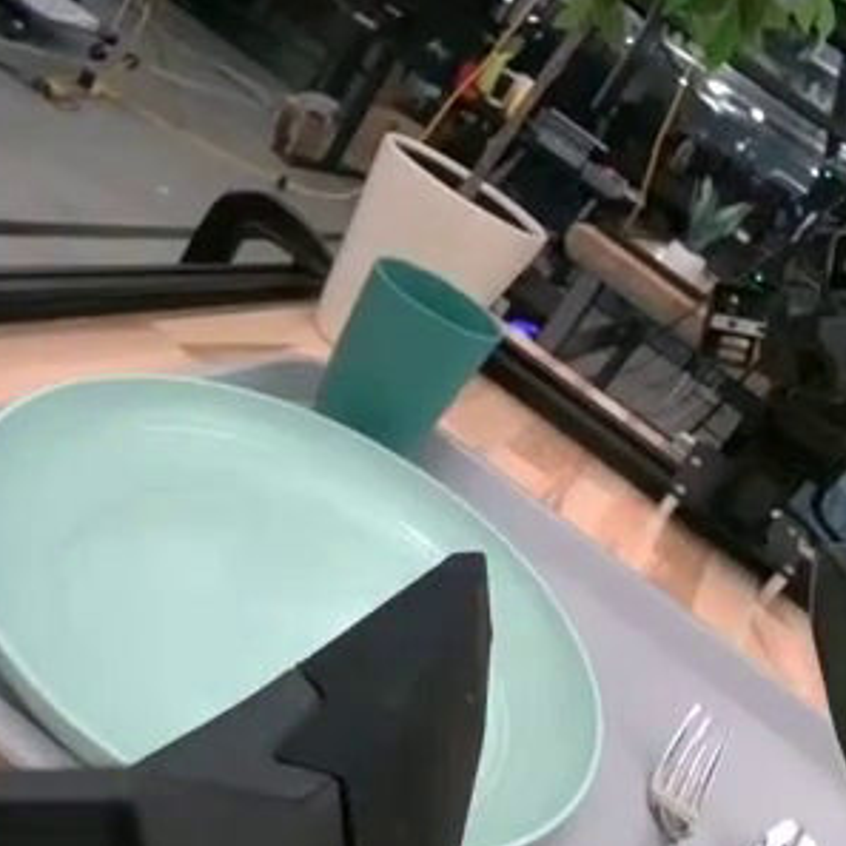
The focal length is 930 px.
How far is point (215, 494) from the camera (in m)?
0.400
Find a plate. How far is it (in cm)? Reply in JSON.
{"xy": [192, 528], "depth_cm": 37.9}
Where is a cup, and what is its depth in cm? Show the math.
Pixel: (420, 337)
Edge pixels: (346, 328), (463, 387)
Size in the image = √((463 - 346)² + (387 - 328)²) = 131 px
True size ≈ 6.8 cm
Depth = focal length · true size / size in the image = 930 · 6.8 / 131 = 48.3 cm
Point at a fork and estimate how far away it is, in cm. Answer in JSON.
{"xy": [690, 756], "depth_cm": 46.0}
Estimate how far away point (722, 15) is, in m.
0.586
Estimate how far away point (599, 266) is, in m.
2.136
